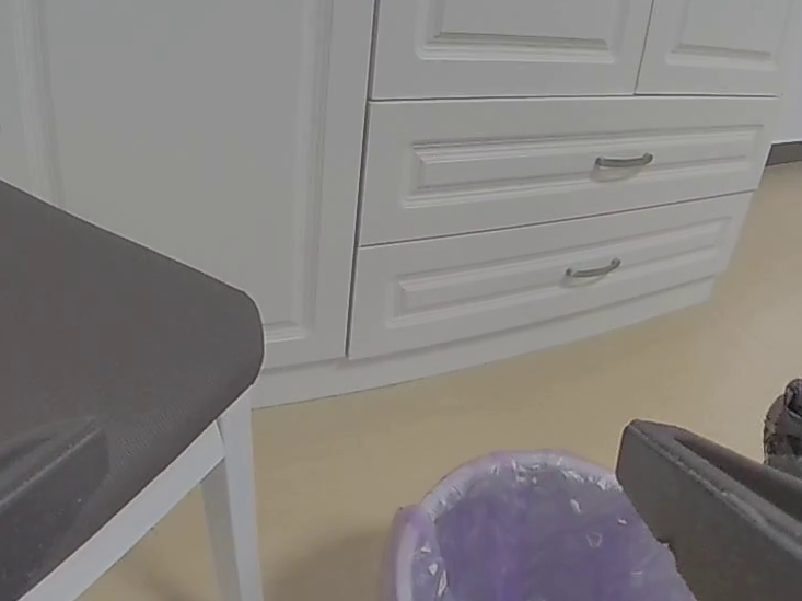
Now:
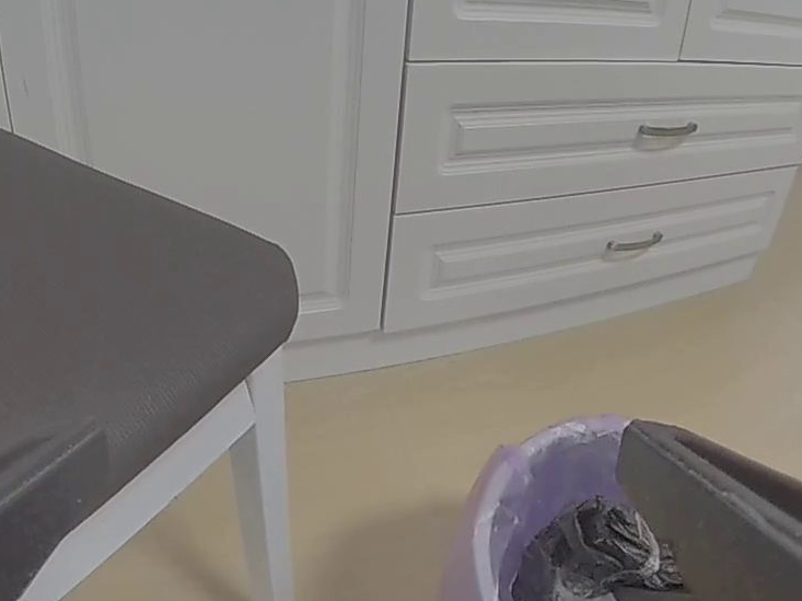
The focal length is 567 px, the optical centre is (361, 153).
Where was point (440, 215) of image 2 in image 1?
[402, 246]
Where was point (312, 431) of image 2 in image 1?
[279, 457]
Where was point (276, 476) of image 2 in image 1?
[245, 505]
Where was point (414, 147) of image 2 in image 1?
[376, 181]
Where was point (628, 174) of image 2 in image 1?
[586, 204]
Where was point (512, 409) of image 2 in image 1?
[475, 433]
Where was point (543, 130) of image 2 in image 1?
[502, 164]
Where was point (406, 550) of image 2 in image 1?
[373, 571]
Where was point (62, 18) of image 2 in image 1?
[35, 57]
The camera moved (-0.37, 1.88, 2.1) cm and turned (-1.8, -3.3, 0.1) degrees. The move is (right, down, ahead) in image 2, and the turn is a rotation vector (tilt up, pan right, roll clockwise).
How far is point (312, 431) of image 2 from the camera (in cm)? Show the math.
In image 1: (279, 457)
Lens distortion: too large to triangulate
Depth ~ 66.9 cm
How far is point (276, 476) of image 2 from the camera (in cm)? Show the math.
In image 1: (245, 505)
Lens distortion: too large to triangulate
Depth ~ 31.2 cm
